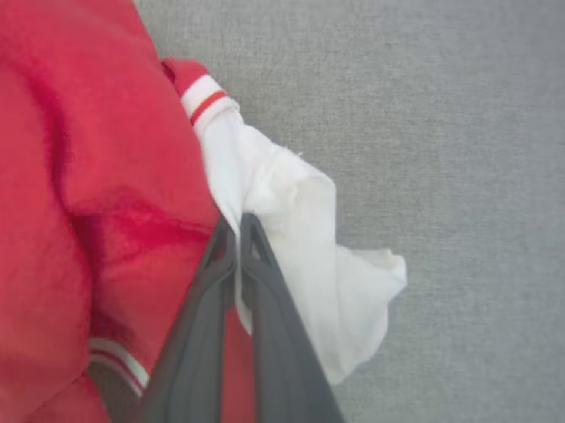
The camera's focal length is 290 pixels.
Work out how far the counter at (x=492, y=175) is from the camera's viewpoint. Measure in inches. approx. 6 inches
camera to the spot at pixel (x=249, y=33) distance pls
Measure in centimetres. approx. 16 centimetres
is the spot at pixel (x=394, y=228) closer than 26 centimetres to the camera yes
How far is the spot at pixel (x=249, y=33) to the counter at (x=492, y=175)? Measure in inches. approx. 6 inches
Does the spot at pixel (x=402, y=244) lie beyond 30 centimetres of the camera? no
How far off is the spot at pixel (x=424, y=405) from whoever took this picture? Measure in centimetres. approx. 15 centimetres
